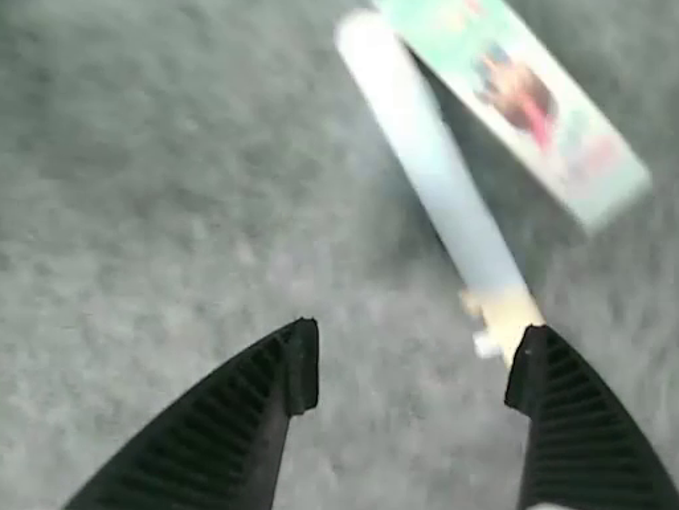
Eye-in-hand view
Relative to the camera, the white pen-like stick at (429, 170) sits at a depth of 129 mm.
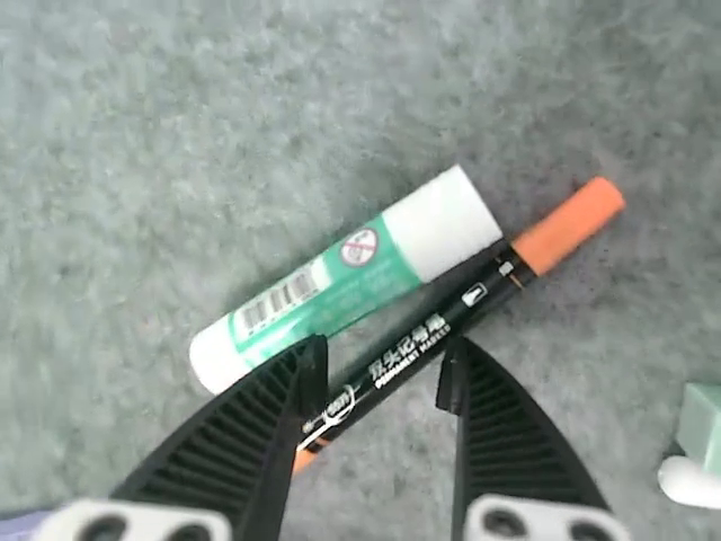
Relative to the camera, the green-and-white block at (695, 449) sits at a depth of 120 mm.
